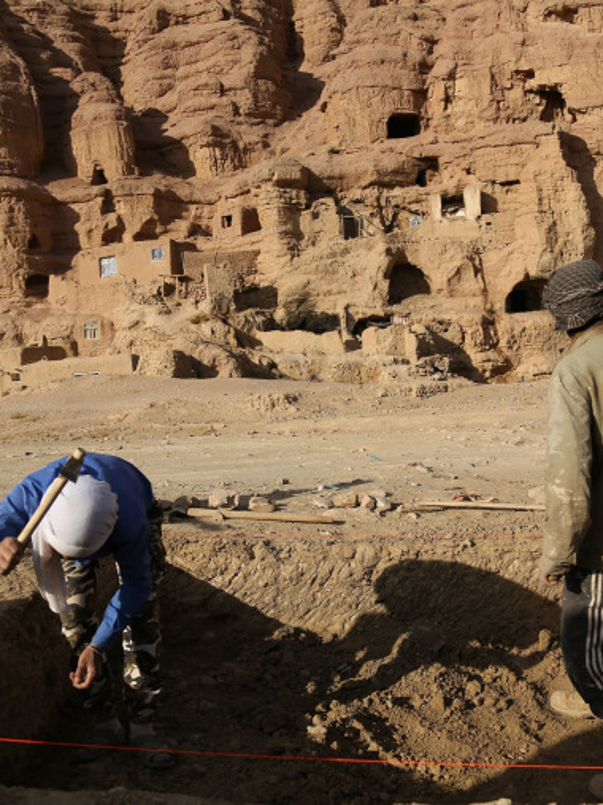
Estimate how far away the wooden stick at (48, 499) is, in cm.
255.7
